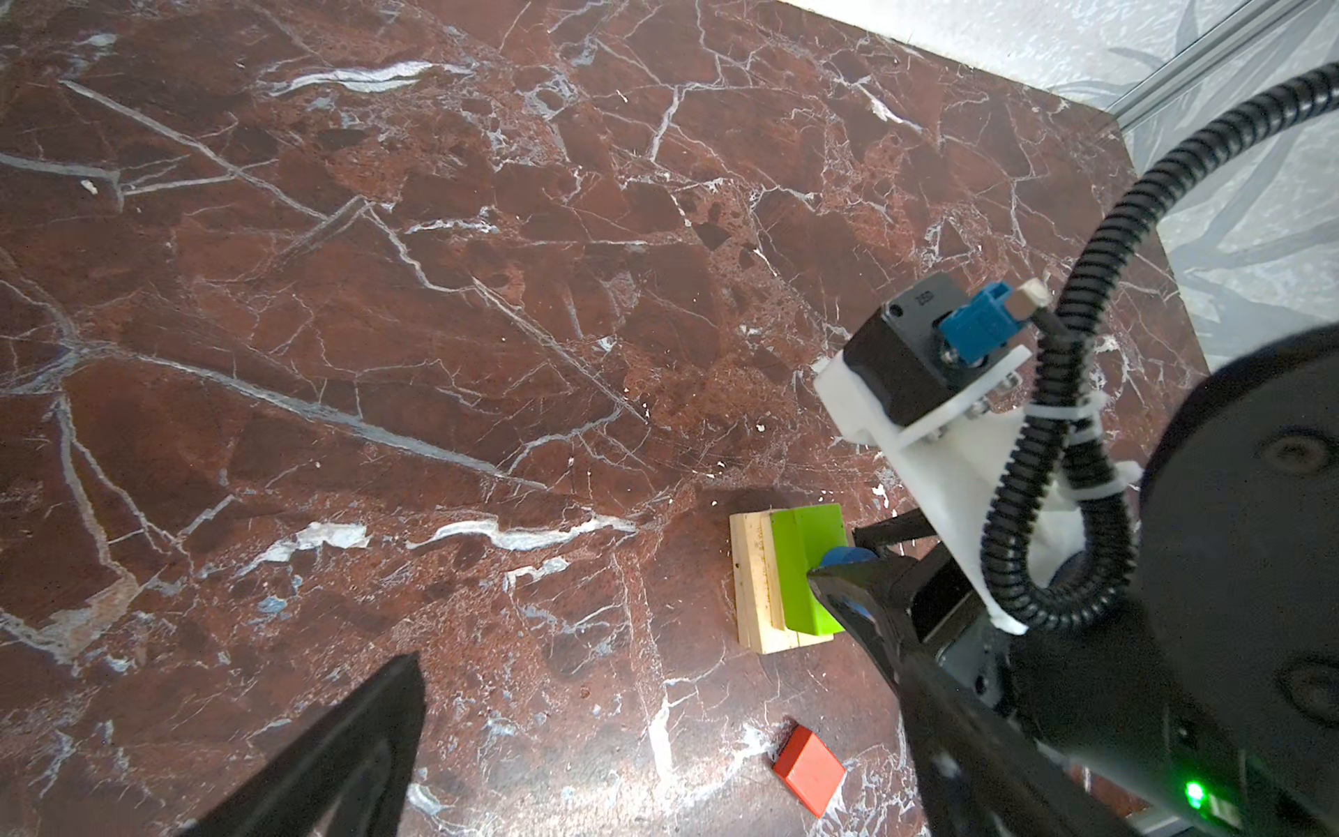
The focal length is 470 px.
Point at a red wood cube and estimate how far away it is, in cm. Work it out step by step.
Position in the image: (811, 771)
Opposite edges: (790, 788), (831, 752)
Apparent size = √((831 − 790)² + (788 − 752)²) = 55 px
Physical size ≈ 3.1 cm
Distance from the camera = focal length × physical size / apparent size = 470 × 3.1 / 55 = 26.5 cm
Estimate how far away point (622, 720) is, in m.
0.266
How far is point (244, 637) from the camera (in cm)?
22.3
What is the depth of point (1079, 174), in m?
0.580
